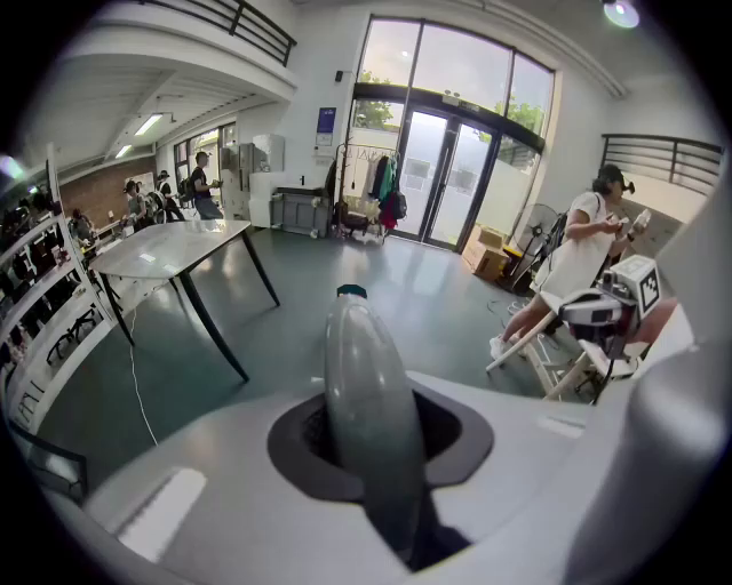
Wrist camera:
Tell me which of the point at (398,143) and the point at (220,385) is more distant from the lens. point at (398,143)
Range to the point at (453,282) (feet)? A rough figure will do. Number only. 7
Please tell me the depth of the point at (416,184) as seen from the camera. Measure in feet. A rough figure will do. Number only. 9
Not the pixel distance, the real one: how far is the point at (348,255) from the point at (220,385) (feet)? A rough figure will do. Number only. 7
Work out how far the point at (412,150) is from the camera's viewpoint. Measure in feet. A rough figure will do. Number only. 8
